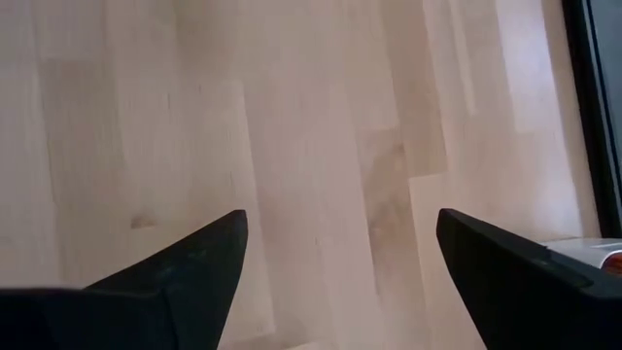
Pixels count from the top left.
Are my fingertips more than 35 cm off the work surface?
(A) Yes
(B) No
(B) No
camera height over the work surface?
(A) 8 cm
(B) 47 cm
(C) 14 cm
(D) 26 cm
(D) 26 cm
